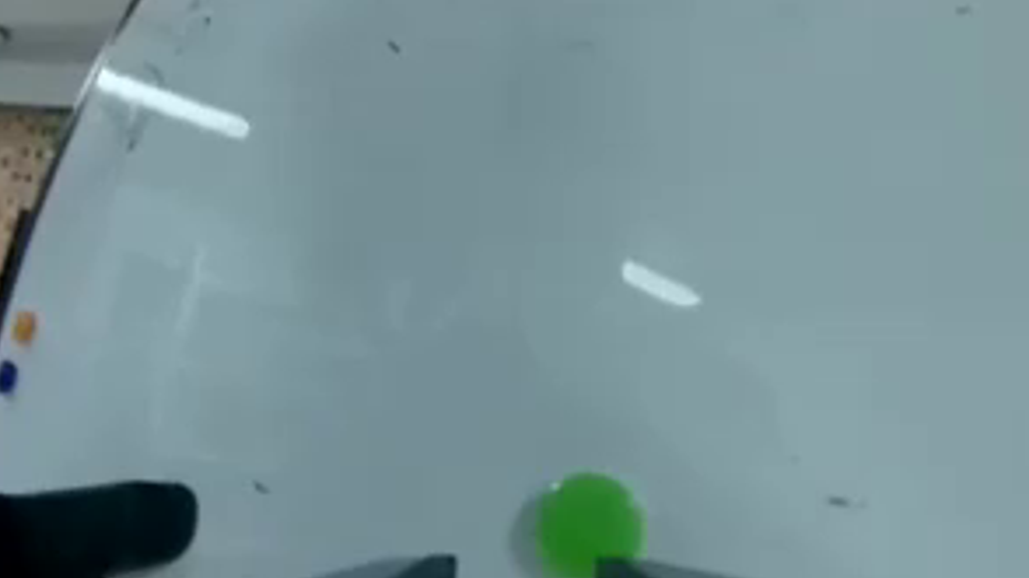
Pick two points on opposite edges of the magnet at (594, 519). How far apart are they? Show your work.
Physical span ~ 3.1 cm
Endpoints: (537, 548), (631, 501)
Span in the image = sqrt((631 - 537)**2 + (548 - 501)**2) = 105 px
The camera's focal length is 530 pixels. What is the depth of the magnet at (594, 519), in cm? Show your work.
Depth = focal length * physical span / span in the image = 530 * 3.1 / 105 = 15.6 cm
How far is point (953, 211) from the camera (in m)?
0.14
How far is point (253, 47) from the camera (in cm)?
31.0
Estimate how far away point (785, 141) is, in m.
0.16
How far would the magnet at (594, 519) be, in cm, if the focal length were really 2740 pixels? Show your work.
Depth = focal length * physical span / span in the image = 2740 * 3.1 / 105 = 80.9 cm
